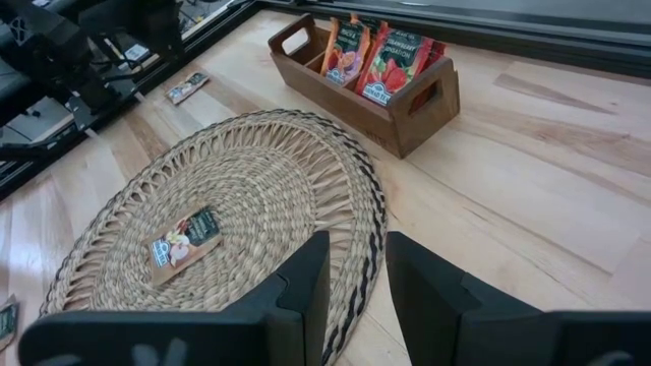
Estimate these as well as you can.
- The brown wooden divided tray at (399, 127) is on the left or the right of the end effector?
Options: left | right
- right
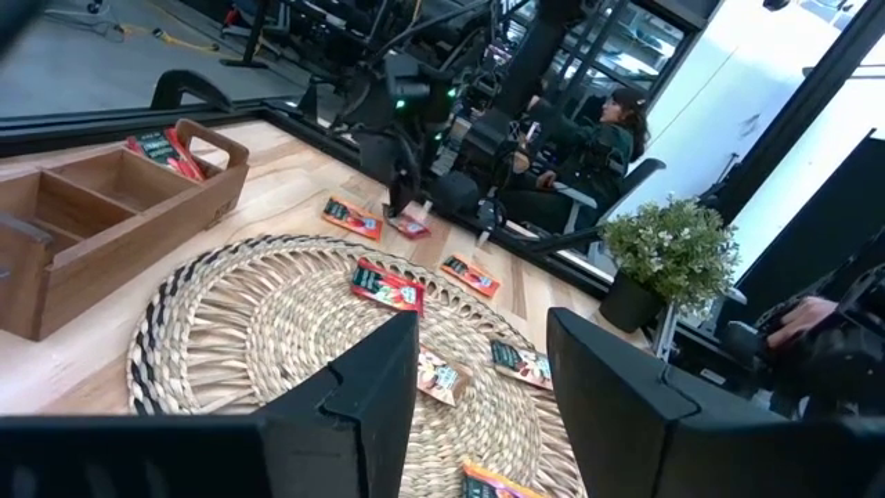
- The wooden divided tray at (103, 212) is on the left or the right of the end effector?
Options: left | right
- left
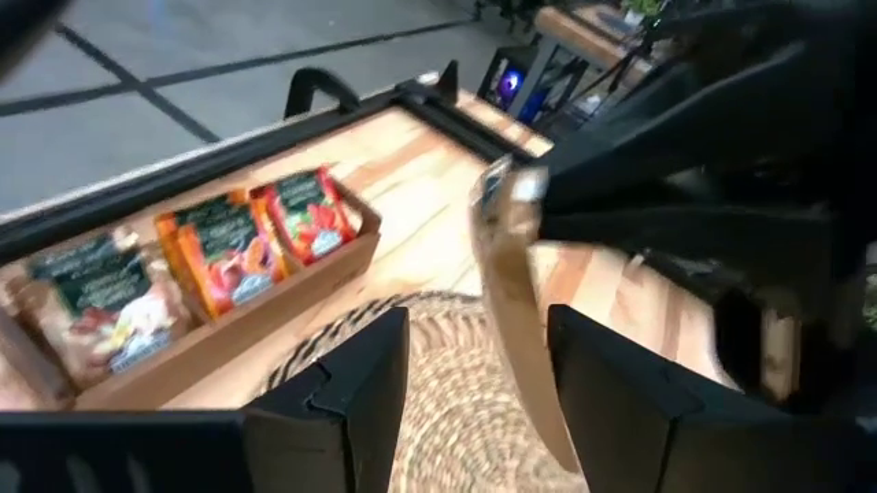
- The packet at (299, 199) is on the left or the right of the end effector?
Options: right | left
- left
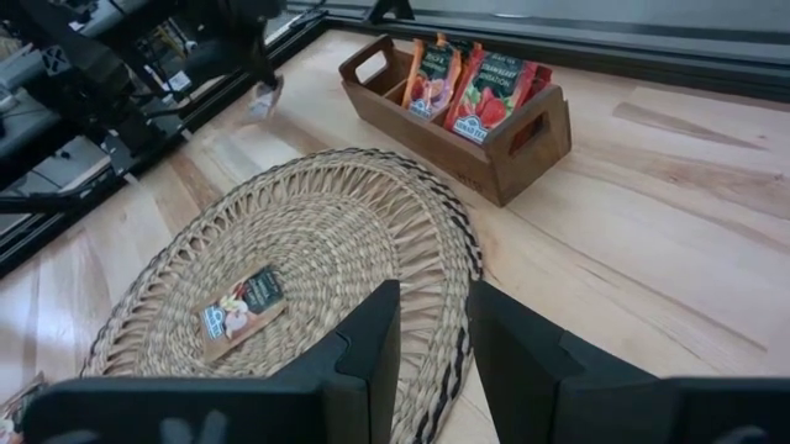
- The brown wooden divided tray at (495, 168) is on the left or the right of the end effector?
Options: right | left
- right
